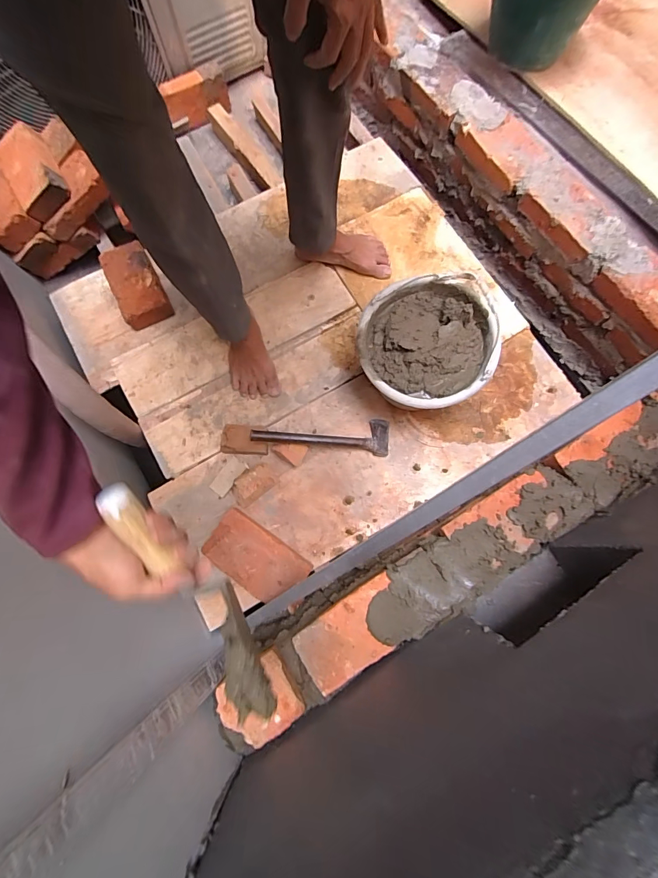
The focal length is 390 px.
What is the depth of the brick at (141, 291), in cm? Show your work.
Edge pixels: (118, 246), (153, 325)
Actual size across the view ≈ 20.0 cm
Size in pixels = sqrt((153 - 118)^2 + (325 - 246)^2) = 86 px
Distance = focal length * actual size / size in pixels = 390 * 20.0 / 86 = 90.7 cm
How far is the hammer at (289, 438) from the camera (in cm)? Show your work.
Edge pixels: (250, 431), (388, 447)
Actual size across the view ≈ 28.0 cm
Size in pixels = sqrt((388 - 250)^2 + (447 - 431)^2) = 139 px
Distance = focal length * actual size / size in pixels = 390 * 28.0 / 139 = 78.6 cm
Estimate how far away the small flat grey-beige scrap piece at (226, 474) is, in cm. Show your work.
Edge pixels: (244, 461), (217, 496)
Actual size across the view ≈ 9.1 cm
Size in pixels = sqrt((244 - 217)^2 + (496 - 461)^2) = 44 px
Distance = focal length * actual size / size in pixels = 390 * 9.1 / 44 = 80.7 cm
